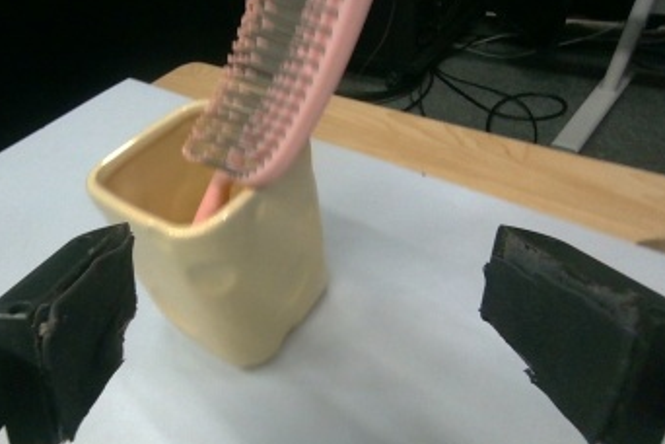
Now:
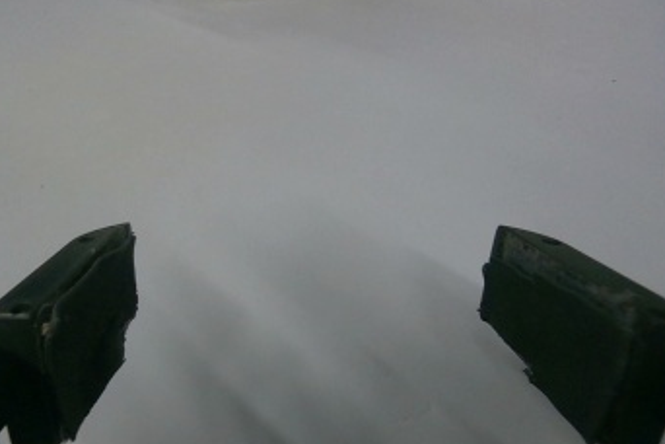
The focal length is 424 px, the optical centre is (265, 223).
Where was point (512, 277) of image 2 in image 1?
on the gripper
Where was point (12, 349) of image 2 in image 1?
on the gripper
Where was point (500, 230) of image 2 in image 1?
on the gripper
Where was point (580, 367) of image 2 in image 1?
on the gripper
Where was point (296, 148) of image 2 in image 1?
out of view
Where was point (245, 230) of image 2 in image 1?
out of view
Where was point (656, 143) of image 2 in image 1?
out of view
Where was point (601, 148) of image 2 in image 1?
out of view
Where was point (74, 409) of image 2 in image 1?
on the gripper
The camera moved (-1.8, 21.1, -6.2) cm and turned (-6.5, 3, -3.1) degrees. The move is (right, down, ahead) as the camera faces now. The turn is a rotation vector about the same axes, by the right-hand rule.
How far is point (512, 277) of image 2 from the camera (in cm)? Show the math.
Same point in image 1: it moves with the camera, so can't triangulate
Depth: about 8.6 cm
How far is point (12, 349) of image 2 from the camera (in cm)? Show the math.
Same point in image 1: it moves with the camera, so can't triangulate
Depth: about 6.1 cm
